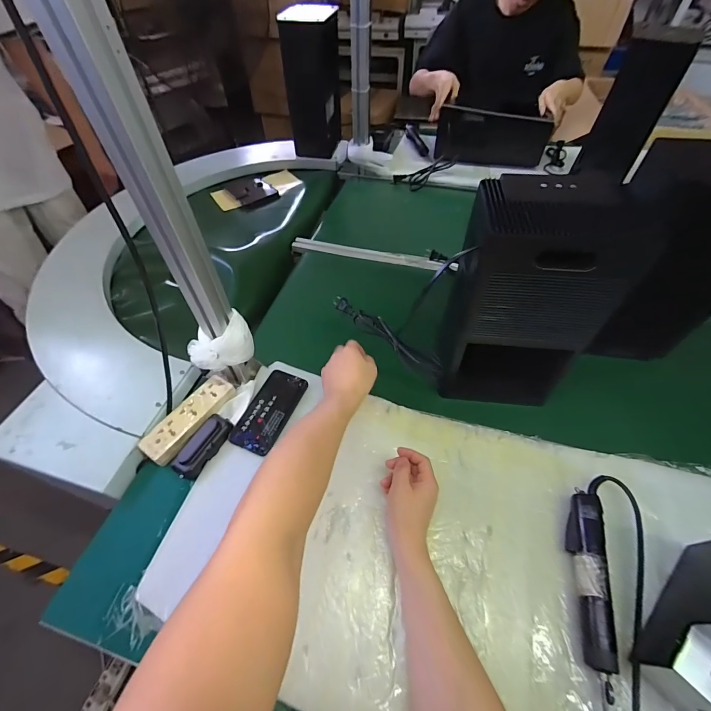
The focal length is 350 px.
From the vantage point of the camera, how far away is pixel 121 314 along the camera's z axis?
79.9 cm

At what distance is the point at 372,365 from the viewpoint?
553 mm

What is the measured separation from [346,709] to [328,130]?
4.664 ft

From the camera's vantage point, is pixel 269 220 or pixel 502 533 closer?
pixel 502 533

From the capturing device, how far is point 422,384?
687mm

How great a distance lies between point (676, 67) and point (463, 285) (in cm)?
106.3

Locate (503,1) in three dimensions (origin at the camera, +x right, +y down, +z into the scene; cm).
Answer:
(52.0, -124.3, 123.8)

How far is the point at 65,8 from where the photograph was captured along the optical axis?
0.266 m

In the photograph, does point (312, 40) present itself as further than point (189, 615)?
Yes

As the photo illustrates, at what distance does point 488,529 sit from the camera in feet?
1.678

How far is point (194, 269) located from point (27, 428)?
0.437 metres

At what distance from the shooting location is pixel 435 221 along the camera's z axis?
44.24 inches

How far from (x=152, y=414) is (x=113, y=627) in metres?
0.295

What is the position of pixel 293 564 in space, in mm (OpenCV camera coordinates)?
(-49, 165, 277)

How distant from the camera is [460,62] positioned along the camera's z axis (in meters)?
1.366

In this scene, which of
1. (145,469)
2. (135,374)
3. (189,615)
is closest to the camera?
(189,615)

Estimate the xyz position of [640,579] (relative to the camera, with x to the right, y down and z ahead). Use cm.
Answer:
(35.9, 28.3, 44.4)

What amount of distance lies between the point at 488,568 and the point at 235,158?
149.5 cm

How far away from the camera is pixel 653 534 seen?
49.3 cm

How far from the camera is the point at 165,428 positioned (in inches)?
23.25

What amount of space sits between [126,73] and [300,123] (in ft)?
3.312

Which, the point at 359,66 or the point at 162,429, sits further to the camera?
the point at 359,66

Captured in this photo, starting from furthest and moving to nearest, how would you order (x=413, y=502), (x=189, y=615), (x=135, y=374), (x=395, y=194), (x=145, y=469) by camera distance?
(x=395, y=194) > (x=135, y=374) > (x=145, y=469) > (x=413, y=502) > (x=189, y=615)
